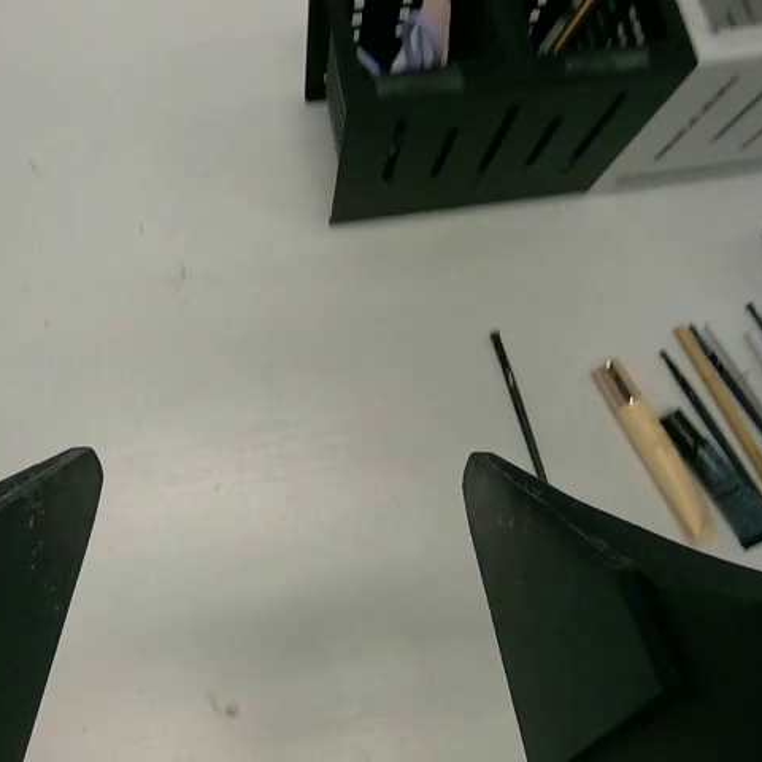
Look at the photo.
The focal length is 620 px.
The arm's lateral step to align the jaws with the black organizer at [510, 123] is 12 cm right.
The off-center distance of the white organizer at [743, 115] from the gripper centerline is 27 cm right.
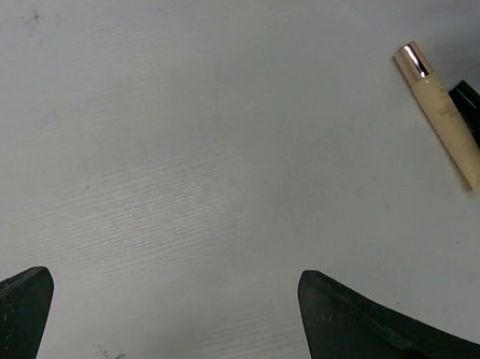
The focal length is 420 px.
The arm's lateral step to align the jaws with the beige tube at [437, 104] is 19 cm right.
